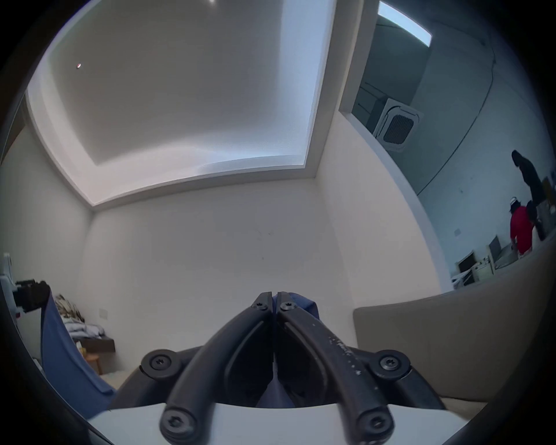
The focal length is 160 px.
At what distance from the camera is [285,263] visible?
1.309 meters

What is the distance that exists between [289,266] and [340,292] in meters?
0.481

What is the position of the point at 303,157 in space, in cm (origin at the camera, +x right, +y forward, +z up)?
(29.1, 179.4, 76.3)

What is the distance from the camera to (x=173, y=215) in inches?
58.41

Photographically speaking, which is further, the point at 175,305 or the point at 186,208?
the point at 186,208

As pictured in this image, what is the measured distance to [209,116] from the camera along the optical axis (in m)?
1.236

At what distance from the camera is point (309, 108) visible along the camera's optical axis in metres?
1.337

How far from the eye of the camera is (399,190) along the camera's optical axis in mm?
645

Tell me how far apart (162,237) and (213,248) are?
58.8cm

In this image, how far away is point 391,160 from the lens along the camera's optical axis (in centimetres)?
75.9

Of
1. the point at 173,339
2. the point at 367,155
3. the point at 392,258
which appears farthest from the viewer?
the point at 173,339

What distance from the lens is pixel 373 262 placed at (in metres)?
0.902

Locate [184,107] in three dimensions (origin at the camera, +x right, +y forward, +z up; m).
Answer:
(-0.837, 1.079, 1.035)

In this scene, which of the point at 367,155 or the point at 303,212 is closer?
the point at 367,155

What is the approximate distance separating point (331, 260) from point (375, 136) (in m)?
2.540

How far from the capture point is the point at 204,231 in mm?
1415

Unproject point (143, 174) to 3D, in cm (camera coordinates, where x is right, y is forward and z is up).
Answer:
(-168.8, 154.9, 60.8)

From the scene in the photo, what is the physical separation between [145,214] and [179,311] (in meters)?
1.150

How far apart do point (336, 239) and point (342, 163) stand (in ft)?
2.192

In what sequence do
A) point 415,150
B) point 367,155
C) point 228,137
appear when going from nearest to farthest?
point 367,155, point 228,137, point 415,150

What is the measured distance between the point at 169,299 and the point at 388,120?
150.60 inches

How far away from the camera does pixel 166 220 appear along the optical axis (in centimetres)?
145.5

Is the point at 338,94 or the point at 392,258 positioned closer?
the point at 392,258
